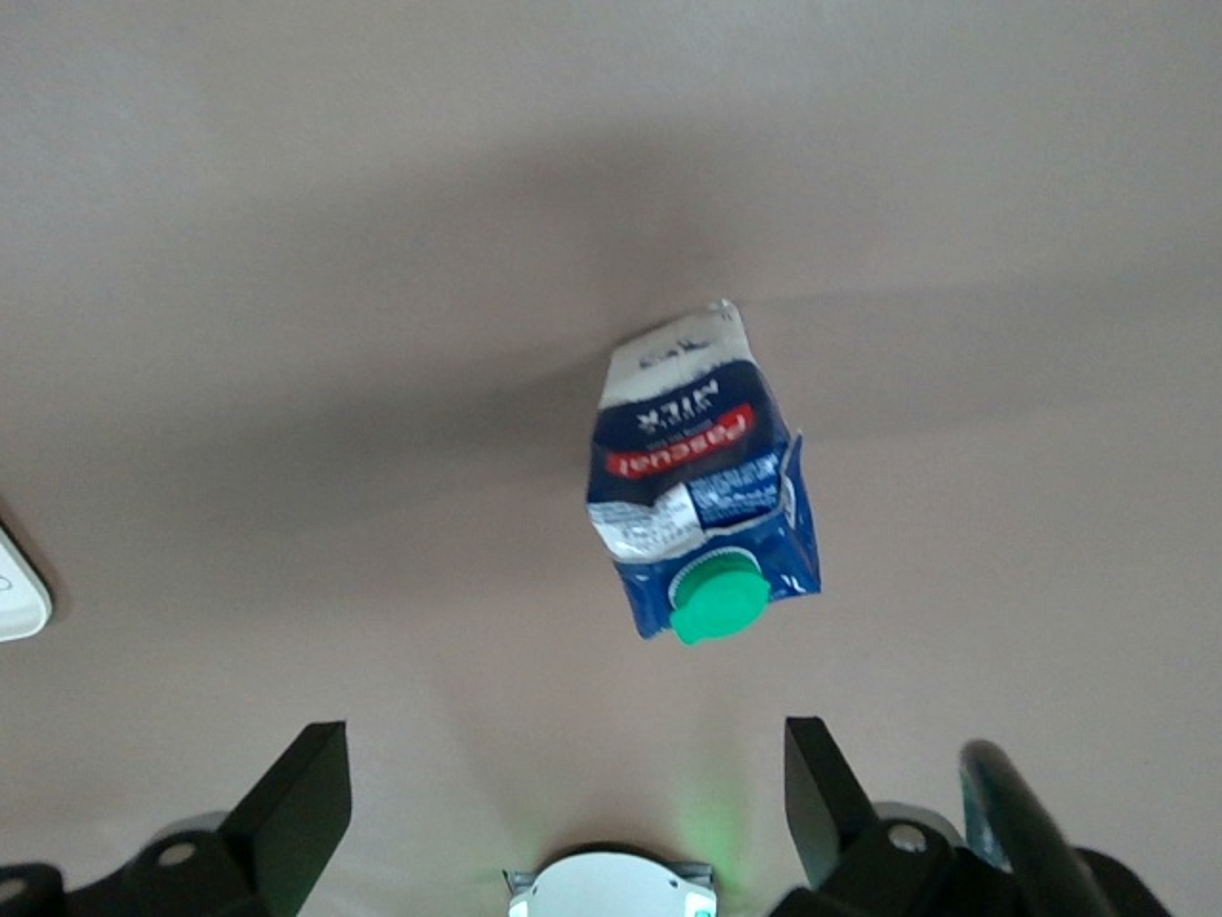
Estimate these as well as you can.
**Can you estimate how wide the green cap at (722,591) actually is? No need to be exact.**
around 0.03 meters

